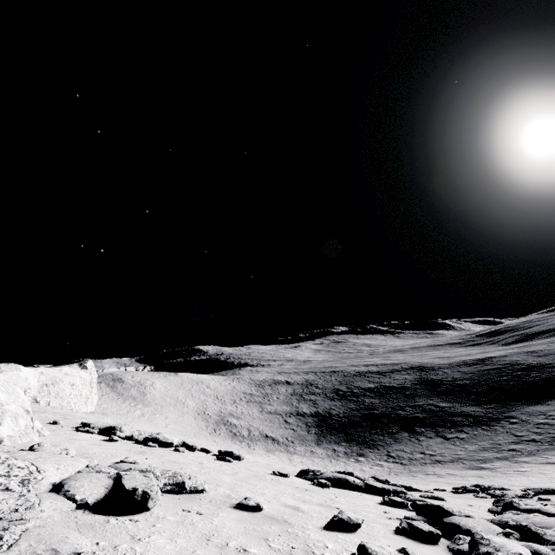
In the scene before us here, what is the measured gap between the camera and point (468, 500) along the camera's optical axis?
37.3 feet

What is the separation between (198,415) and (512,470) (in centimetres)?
4994

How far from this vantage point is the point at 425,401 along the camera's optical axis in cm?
5788

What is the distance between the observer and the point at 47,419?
15.0 m

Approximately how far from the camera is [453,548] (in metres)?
3.85

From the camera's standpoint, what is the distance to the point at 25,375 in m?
31.5

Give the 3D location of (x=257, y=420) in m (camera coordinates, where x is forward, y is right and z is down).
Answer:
(58.53, -4.12, 30.09)

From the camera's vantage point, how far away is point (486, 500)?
11648mm

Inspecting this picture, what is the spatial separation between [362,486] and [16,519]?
9.51 metres

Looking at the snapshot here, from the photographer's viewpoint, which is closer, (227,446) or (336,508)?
(336,508)

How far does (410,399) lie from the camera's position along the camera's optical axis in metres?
60.8

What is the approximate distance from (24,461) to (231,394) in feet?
256

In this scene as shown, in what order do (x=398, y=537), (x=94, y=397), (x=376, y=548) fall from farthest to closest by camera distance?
1. (x=94, y=397)
2. (x=398, y=537)
3. (x=376, y=548)

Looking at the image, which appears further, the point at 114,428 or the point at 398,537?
the point at 114,428

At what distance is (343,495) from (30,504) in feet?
24.9

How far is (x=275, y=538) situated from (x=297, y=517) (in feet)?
4.36

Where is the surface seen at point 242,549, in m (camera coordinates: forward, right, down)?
(3.11, -0.39, 3.05)

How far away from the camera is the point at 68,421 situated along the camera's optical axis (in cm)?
1609

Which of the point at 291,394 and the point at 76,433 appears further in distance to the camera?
the point at 291,394

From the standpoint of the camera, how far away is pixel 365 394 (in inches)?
2776

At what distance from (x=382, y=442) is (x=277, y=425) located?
21179mm

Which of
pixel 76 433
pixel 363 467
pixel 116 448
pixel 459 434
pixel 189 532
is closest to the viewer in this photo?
pixel 189 532

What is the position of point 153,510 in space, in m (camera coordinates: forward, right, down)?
(3.93, -1.76, 3.30)
